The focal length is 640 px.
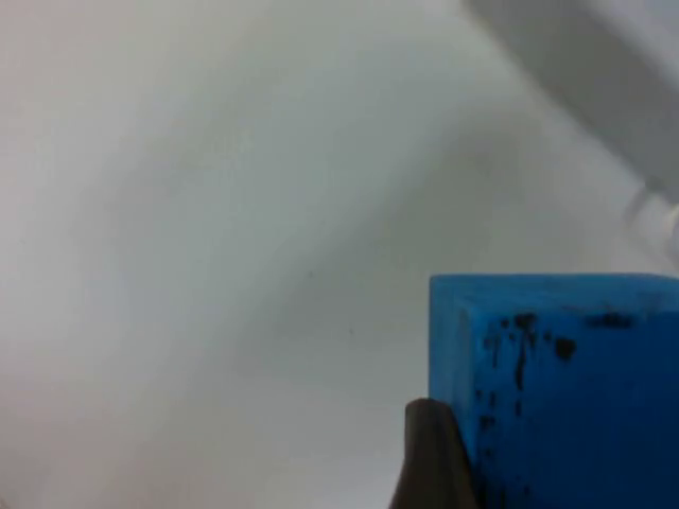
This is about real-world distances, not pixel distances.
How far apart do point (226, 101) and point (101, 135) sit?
0.191 feet

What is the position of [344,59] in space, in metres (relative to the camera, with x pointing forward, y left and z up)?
(0.292, -0.003, 0.096)

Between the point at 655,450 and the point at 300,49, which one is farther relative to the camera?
the point at 300,49

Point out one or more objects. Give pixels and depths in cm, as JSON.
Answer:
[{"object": "blue block", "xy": [562, 393], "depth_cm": 9.9}]

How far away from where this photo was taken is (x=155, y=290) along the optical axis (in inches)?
11.32

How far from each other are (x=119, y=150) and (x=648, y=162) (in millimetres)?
234

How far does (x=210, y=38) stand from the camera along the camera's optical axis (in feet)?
0.962

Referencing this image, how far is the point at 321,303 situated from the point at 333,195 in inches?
1.92

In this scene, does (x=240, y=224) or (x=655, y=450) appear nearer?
(x=655, y=450)

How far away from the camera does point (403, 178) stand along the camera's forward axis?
28.8cm

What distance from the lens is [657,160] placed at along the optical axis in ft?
0.933

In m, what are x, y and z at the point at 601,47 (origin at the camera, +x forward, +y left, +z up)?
(0.282, -0.113, 0.098)

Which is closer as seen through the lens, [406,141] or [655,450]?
[655,450]

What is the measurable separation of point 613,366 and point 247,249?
208mm

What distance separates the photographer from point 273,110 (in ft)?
0.956

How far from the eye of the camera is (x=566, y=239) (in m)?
0.285

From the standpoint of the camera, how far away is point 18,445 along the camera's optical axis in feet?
0.930

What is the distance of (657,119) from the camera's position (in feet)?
0.931
